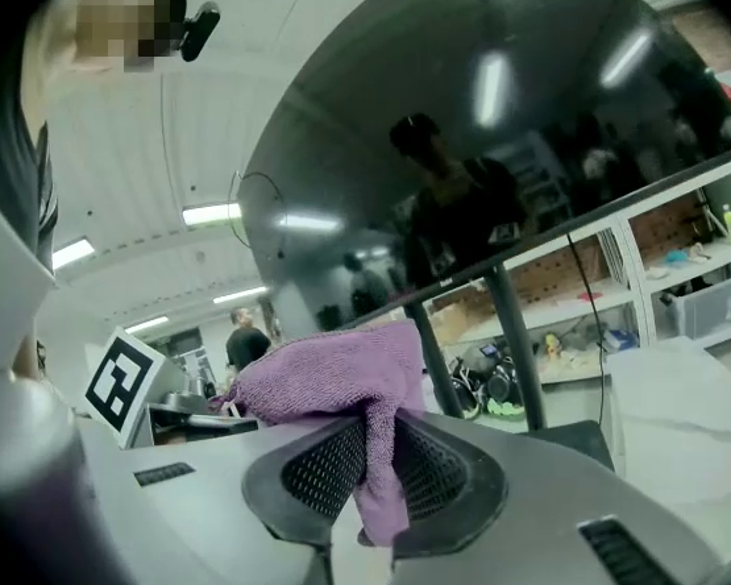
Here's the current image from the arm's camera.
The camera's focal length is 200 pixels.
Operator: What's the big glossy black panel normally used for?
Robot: It's a large screen, normally used for showing video or images.
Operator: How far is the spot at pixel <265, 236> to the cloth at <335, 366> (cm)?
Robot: Around 68.5 cm
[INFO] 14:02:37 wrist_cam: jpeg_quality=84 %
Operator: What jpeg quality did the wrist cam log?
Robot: 84 %
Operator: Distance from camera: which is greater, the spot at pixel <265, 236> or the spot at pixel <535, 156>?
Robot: The spot at pixel <265, 236>
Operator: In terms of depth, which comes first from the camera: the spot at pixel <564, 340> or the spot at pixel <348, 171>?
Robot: The spot at pixel <348, 171>
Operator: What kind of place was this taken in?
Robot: It's an indoor workshop or lab space with shelves and ceiling strip lights.
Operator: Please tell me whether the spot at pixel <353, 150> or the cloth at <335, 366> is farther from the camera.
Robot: The spot at pixel <353, 150>
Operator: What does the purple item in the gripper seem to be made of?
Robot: Soft terry-style fabric
